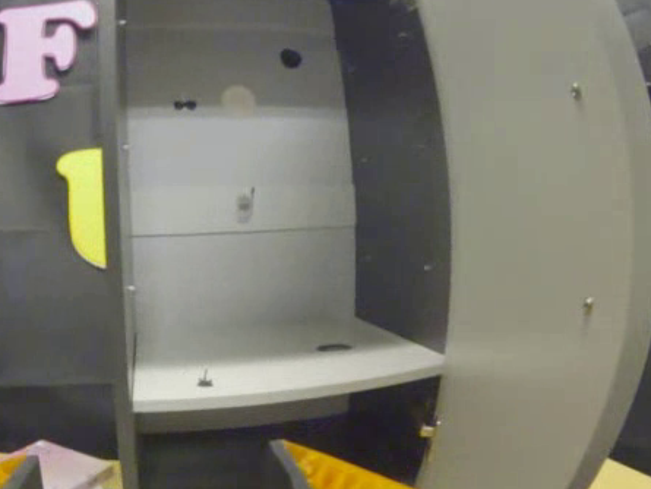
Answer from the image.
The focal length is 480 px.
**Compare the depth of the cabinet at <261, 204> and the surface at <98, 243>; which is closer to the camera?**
cabinet at <261, 204>

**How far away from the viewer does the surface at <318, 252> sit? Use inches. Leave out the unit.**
31.6

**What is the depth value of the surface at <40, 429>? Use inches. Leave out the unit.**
34.8

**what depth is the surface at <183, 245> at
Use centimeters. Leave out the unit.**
71.3

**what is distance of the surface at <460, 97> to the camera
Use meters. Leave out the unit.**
0.512

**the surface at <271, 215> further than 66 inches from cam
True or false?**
False.

